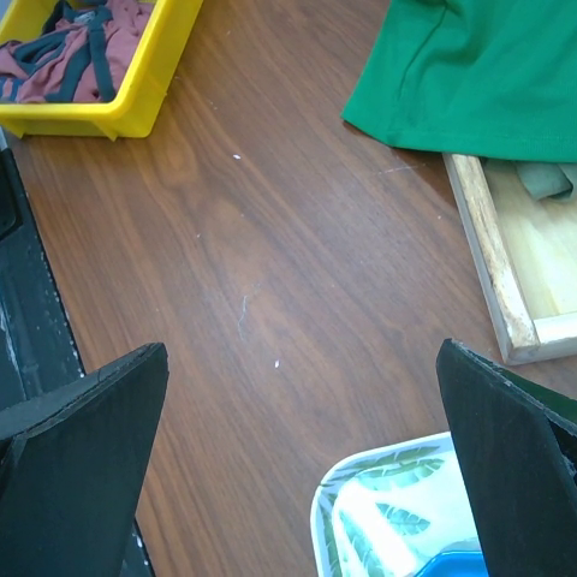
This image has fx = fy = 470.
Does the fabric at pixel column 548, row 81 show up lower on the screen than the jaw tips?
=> no
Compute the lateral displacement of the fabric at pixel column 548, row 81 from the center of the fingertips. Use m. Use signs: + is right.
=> 0.161
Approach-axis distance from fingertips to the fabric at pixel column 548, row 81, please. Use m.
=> 0.223
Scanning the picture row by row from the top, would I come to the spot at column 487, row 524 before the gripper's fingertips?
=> no
